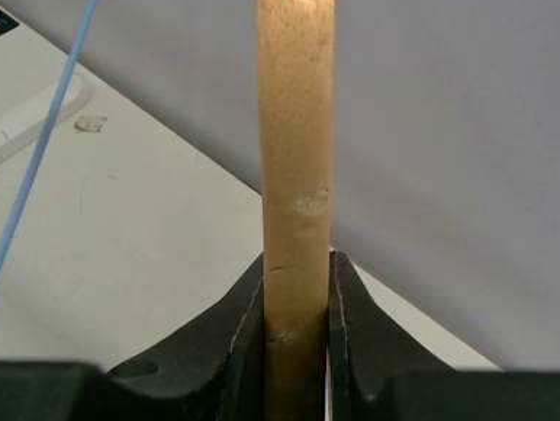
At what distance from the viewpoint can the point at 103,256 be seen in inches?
20.40

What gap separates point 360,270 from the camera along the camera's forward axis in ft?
1.833

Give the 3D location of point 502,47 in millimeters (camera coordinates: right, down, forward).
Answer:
(137, -101, 338)

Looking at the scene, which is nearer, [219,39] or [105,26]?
[219,39]

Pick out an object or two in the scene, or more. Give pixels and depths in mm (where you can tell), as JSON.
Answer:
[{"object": "table", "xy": [125, 235], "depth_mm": 532}, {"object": "blue wire hanger", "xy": [50, 119]}, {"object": "wooden hanger", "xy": [301, 63]}]

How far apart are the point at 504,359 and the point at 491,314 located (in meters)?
0.060

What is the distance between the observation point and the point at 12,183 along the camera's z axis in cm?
54.0

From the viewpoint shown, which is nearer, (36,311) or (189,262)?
(36,311)

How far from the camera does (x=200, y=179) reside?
57.9cm

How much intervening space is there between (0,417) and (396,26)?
0.381 meters

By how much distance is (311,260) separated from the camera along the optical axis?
0.094 m

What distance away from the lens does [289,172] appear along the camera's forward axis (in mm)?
88

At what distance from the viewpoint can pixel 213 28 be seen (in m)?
0.490

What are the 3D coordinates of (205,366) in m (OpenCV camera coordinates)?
(-0.010, 0.021, 0.077)

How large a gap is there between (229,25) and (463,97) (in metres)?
0.208

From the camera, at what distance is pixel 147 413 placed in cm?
4.6

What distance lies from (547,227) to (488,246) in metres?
0.059
